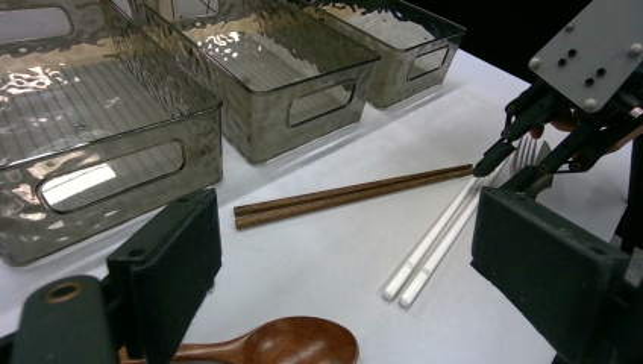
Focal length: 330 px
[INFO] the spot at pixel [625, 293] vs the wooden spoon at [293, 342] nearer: the spot at pixel [625, 293]
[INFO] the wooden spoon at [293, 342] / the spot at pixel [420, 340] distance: 8.6 centimetres
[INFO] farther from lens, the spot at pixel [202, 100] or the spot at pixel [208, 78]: the spot at pixel [208, 78]
